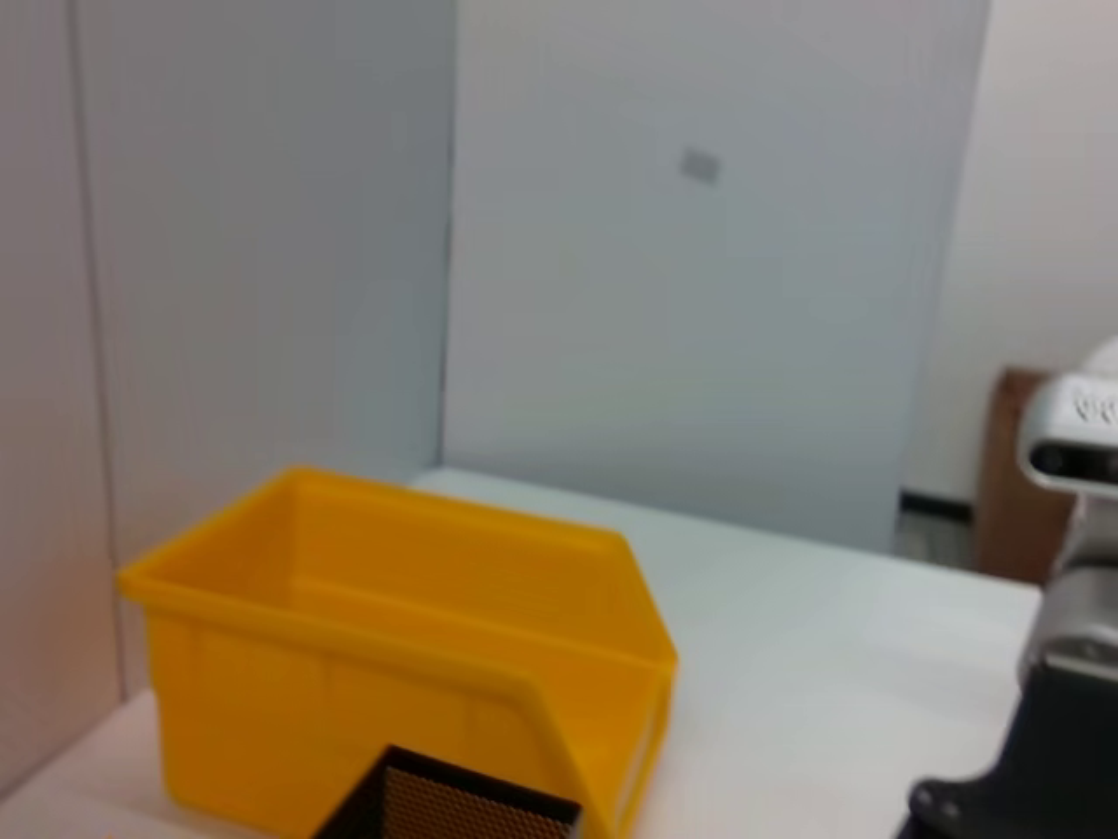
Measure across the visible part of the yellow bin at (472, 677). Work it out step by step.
Actual size ≈ 24.5 cm
Edges: (150, 652), (674, 655)
Size in the image = sqrt((674 - 150)^2 + (655 - 652)^2) = 524 px
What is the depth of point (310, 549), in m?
0.57
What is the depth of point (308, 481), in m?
0.56
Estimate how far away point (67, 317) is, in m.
0.48
